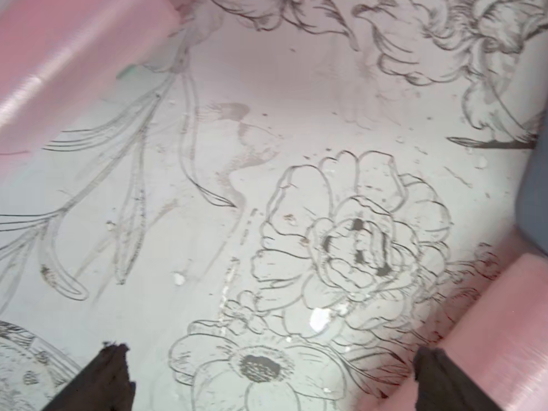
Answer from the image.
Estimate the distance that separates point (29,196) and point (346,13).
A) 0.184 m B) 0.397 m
A)
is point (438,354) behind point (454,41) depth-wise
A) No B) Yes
A)
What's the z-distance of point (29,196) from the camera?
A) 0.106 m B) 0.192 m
B)
